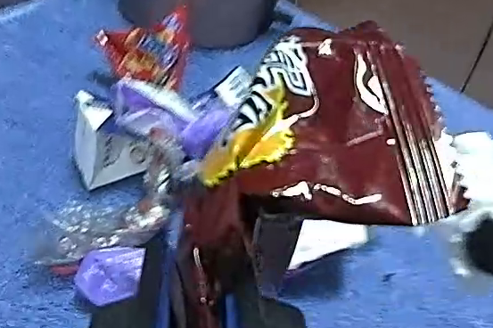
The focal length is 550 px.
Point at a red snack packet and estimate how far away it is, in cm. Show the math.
Position in the image: (143, 54)
Endpoints: (111, 68), (189, 44)
Span in pixels = sqrt((189 - 111)^2 + (68 - 44)^2) = 82 px
Actual span: about 6.4 cm
Distance = focal length * actual span / span in pixels = 550 * 6.4 / 82 = 42.9 cm
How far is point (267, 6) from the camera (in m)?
0.514
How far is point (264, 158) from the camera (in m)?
0.111
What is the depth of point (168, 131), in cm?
32.4
